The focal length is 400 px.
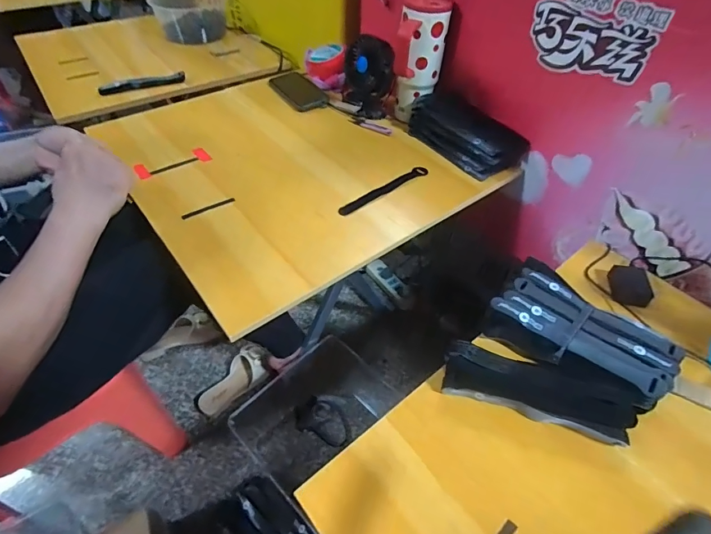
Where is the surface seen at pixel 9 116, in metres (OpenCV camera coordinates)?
(-1.600, -0.695, 1.845)

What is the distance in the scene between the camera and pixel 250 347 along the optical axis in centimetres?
102.1

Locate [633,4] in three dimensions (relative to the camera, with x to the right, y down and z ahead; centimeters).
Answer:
(39.9, -37.6, 57.2)

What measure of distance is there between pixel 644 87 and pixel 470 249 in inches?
23.24

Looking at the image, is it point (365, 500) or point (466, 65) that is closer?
point (365, 500)

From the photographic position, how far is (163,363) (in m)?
1.025

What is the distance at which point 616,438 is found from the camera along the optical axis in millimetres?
437

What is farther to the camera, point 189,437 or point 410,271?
point 410,271

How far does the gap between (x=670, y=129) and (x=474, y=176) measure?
288 mm

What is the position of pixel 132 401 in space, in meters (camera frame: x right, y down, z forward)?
(-0.410, 0.247, 0.734)

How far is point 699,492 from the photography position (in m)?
0.414

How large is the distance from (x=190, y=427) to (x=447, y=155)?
828mm

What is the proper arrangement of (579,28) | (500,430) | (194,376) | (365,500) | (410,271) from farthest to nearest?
(410,271)
(194,376)
(579,28)
(500,430)
(365,500)

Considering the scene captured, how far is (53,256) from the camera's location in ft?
1.533

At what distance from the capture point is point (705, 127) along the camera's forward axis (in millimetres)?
554

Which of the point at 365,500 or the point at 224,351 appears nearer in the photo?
the point at 365,500

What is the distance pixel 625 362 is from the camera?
0.467 metres

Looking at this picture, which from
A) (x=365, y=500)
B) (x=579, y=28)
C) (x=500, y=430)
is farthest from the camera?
(x=579, y=28)

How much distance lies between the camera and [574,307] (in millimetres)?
523

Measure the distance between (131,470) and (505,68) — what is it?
3.735ft

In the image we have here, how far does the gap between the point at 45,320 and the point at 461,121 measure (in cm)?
78.3

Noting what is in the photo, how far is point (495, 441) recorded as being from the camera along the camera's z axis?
0.453 meters

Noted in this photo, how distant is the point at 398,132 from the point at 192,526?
89.1 cm
